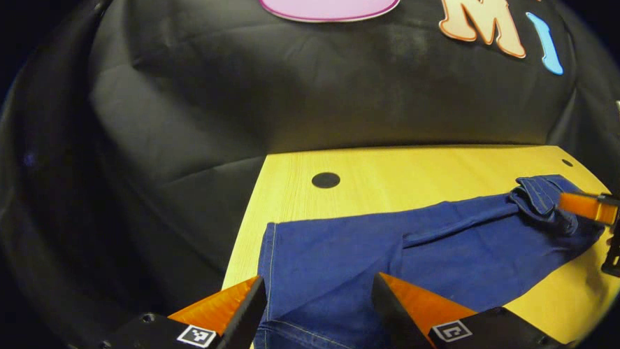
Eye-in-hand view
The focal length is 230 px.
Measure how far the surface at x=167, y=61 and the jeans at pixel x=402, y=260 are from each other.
approx. 59.3 cm
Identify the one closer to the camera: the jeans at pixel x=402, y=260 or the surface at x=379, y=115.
the jeans at pixel x=402, y=260
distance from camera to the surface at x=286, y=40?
approx. 36.7 cm
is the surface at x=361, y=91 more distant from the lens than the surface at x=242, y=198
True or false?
false
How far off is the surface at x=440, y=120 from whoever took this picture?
approx. 49.2 cm
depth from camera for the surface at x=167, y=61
approx. 35.4 cm
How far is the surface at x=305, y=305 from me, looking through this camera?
approx. 20.1 cm
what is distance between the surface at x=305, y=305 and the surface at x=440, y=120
approx. 55.0 cm
